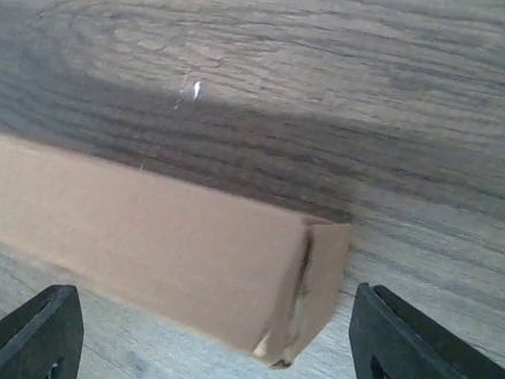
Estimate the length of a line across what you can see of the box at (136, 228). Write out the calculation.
Real size ≈ 5.2 cm
Edges: (118, 300), (151, 173)
Size in the image = √((151 - 118)² + (300 - 173)²) = 131 px
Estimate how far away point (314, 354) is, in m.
0.234
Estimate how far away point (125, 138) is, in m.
0.309
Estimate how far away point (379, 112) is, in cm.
24.4
